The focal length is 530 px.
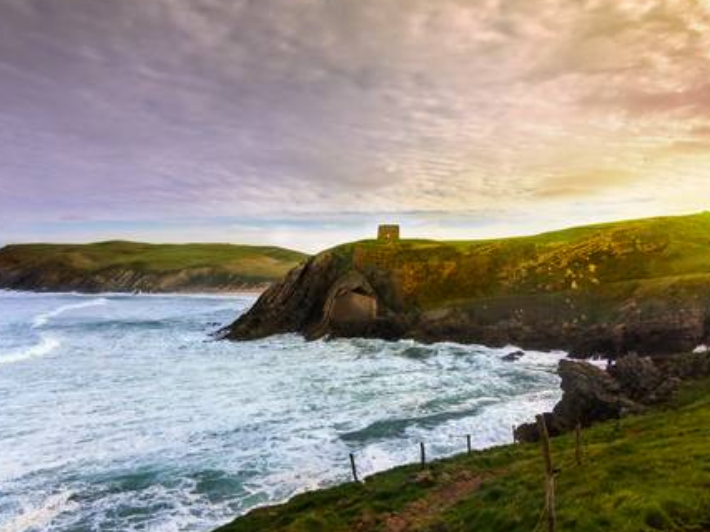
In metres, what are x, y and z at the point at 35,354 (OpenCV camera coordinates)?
(-35.53, 9.92, 59.92)

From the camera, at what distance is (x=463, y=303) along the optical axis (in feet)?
256

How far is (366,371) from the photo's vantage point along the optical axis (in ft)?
171

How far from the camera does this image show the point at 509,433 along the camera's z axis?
32.2m

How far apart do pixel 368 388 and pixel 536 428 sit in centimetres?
1742

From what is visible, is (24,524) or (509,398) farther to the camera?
(509,398)

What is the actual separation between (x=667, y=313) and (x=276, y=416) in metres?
46.3

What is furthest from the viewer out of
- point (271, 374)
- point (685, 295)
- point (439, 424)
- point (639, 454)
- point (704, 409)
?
point (685, 295)

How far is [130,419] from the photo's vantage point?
116 feet

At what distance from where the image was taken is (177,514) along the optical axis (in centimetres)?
2278

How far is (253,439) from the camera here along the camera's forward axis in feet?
103

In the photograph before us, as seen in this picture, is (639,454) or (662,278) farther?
(662,278)

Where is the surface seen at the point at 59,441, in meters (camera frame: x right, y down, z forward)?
(-16.99, 10.09, 30.97)

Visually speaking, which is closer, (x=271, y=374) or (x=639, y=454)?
(x=639, y=454)

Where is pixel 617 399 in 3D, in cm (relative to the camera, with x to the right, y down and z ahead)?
(1651, 841, 3275)

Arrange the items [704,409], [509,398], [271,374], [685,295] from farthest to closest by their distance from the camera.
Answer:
[685,295]
[271,374]
[509,398]
[704,409]

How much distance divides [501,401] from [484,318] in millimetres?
33622

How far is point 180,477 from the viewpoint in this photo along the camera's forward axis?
26.3 m

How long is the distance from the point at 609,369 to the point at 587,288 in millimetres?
35055

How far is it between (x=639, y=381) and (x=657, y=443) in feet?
56.8

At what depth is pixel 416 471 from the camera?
24.6m

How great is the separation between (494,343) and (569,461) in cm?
4434

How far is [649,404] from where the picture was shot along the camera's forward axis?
108ft
